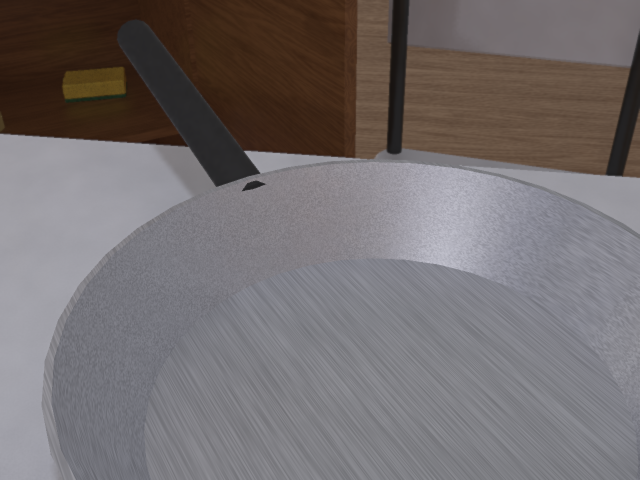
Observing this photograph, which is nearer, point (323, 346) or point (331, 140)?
point (323, 346)

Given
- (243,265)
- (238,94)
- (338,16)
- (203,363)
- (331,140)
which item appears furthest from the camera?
(238,94)

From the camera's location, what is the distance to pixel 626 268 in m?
0.30

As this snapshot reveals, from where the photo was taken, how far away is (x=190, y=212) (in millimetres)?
331

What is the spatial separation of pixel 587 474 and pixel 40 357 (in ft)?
0.73

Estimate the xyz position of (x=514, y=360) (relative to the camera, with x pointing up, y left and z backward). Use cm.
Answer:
(-5.0, -8.0, -30.3)

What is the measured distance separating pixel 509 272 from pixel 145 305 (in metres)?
0.17

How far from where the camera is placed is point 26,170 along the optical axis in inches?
17.77

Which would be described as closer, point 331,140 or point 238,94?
point 331,140

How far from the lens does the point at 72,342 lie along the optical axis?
0.26m

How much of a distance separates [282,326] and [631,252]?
150mm

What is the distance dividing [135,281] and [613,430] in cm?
19.6

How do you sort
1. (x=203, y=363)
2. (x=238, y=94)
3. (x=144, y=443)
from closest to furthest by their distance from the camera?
(x=144, y=443)
(x=203, y=363)
(x=238, y=94)

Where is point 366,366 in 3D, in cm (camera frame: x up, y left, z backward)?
(-5.2, -1.9, -30.1)

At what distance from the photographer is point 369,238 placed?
0.36 m

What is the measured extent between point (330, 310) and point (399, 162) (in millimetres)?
83

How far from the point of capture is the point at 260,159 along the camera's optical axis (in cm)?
45.8

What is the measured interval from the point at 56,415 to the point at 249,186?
0.15 meters

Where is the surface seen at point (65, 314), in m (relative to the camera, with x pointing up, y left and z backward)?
(-0.027, 0.093, -0.268)

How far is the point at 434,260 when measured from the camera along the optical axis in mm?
359

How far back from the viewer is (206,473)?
0.26m

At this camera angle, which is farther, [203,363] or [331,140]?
[331,140]

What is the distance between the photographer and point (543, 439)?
0.882 feet
